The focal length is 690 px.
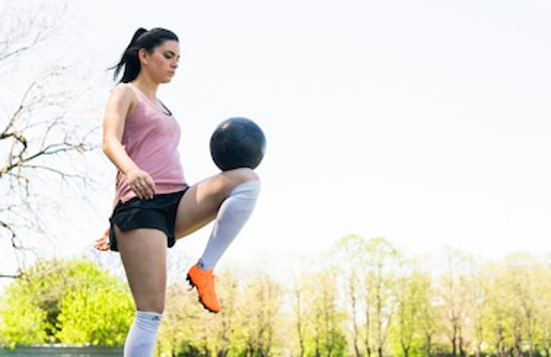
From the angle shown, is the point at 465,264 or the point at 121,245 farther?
the point at 465,264

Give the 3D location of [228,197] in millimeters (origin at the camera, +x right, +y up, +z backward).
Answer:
(-281, -113, -4149)

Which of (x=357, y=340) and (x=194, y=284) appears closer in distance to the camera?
(x=194, y=284)

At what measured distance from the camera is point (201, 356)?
225 feet

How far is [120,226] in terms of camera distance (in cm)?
412

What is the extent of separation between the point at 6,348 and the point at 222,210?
38056mm

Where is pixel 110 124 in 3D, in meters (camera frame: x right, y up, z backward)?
(-0.98, 0.32, -4.18)

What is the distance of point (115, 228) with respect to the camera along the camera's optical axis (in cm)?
418

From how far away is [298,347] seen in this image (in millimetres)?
62821

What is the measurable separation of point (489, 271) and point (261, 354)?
70.3 ft

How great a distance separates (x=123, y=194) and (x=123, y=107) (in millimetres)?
534

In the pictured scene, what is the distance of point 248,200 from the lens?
4118mm

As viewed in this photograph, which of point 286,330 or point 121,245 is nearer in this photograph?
point 121,245

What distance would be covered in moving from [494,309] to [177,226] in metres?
57.3

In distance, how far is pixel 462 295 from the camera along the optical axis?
58.5m

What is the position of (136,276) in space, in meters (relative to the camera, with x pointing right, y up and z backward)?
(-0.81, -0.57, -4.08)

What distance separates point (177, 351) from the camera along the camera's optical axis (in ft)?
215

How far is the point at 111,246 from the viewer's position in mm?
4356

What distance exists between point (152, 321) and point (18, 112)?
64.7ft

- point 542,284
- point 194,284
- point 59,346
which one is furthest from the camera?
point 542,284

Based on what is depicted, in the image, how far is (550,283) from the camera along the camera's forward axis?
57457 mm

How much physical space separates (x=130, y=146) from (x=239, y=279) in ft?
177

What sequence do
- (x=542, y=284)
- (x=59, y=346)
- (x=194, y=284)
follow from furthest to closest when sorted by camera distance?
(x=542, y=284)
(x=59, y=346)
(x=194, y=284)
